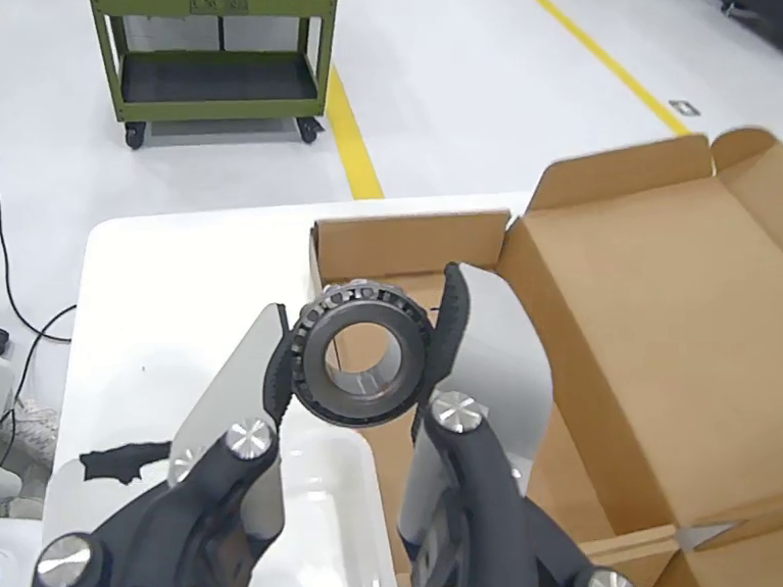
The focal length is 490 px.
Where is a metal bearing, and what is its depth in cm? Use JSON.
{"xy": [354, 399], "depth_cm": 11.9}
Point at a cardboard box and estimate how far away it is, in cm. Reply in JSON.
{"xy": [767, 399], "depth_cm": 35.0}
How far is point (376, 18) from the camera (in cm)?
221.3
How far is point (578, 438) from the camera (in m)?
0.411
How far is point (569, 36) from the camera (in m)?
2.357
